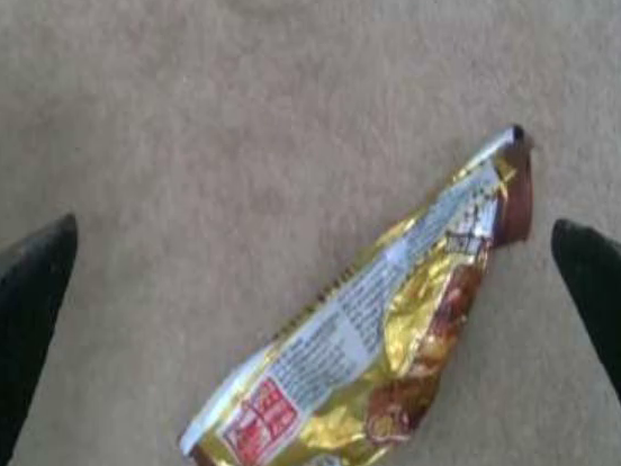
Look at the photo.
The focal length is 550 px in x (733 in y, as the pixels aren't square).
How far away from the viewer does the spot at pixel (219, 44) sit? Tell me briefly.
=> 31.5 cm.
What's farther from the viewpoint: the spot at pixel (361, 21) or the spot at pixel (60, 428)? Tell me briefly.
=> The spot at pixel (361, 21) is the farther one.
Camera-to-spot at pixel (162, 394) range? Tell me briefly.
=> Depth: 26.8 cm.
